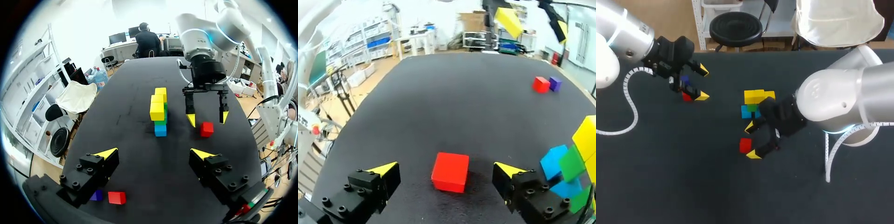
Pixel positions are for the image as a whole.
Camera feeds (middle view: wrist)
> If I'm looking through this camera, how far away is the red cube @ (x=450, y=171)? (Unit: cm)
Roughly 10.4 cm.
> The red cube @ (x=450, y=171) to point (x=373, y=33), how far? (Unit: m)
Straight line: 4.813 m.
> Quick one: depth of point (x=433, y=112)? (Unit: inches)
About 8.4 in.
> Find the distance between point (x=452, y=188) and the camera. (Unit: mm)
Roughly 105 mm from the viewpoint.
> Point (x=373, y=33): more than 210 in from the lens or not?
no
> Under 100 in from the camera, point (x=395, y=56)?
no
